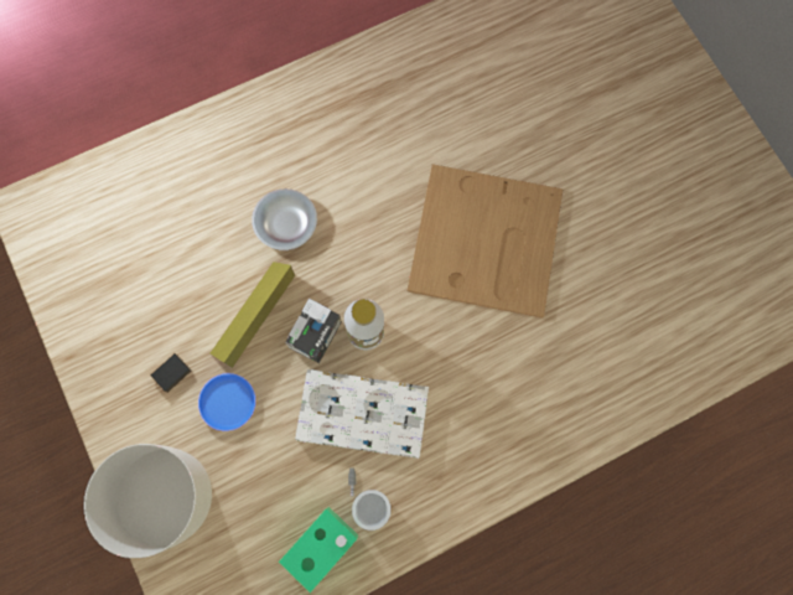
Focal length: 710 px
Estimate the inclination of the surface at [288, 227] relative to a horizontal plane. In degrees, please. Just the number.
0
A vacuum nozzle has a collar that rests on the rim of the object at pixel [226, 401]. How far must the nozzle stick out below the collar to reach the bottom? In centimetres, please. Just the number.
1
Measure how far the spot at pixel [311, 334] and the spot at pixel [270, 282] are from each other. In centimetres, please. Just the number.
10
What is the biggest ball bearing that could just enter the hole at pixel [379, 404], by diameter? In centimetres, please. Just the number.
4
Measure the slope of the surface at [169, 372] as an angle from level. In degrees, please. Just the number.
0
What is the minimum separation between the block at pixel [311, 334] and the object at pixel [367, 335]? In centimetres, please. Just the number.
1
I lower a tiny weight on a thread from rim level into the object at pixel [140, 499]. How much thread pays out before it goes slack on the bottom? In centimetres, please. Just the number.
9
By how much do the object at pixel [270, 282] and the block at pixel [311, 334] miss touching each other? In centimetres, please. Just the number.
4
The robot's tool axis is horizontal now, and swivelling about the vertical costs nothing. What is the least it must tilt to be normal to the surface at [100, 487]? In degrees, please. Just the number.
1
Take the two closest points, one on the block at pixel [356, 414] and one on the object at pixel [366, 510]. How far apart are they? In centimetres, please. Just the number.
5
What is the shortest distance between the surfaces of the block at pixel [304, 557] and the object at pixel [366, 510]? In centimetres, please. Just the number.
1
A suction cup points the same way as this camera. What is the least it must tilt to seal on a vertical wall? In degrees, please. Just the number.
76
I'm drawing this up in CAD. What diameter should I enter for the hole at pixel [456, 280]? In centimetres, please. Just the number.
2
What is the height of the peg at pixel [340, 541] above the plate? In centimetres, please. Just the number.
1
